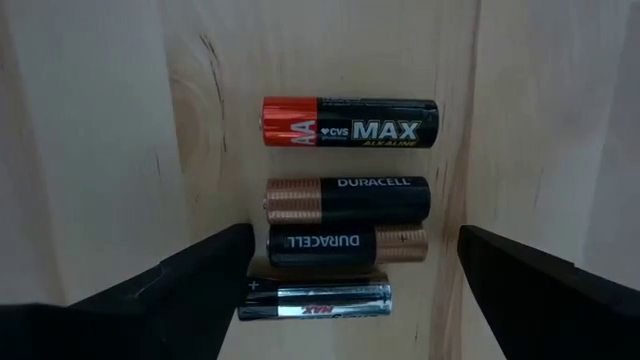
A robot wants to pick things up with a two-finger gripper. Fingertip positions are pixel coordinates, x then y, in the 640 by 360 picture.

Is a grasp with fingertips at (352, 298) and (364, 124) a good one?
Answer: No

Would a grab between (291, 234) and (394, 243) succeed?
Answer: No

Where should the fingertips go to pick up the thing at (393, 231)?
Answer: [[236, 227], [452, 206]]

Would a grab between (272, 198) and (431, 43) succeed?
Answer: No

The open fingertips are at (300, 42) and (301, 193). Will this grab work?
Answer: No

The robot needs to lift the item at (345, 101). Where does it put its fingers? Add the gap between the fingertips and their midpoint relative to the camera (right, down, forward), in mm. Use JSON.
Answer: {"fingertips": [[238, 138], [455, 111]], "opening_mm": 66, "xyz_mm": [8, -18, 98]}

